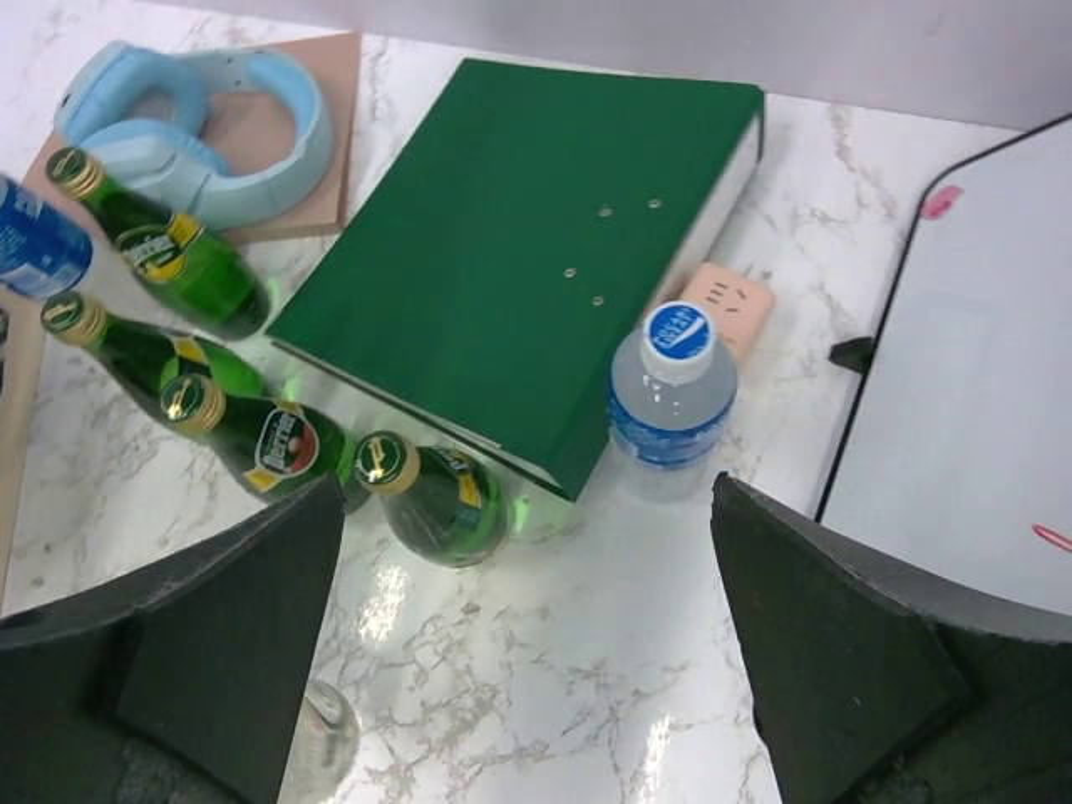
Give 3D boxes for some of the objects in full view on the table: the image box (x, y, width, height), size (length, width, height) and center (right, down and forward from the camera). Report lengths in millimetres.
green glass bottle: [355, 430, 154, 138], [55, 46, 188], [-45, 63, 372] mm

